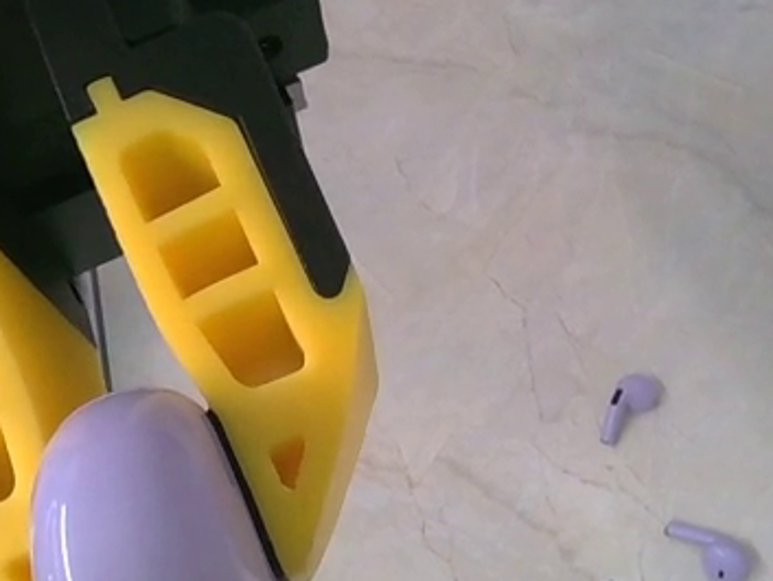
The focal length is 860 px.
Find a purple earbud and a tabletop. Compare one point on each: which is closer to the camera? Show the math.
Purple earbud: at (629, 408), depth ≈ 37.2 cm
Tabletop: at (760, 90), depth ≈ 43.1 cm
Depths: 37.2 < 43.1
Closer: purple earbud
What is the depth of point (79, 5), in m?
0.11
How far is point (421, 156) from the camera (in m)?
0.51
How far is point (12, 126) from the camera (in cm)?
12.8
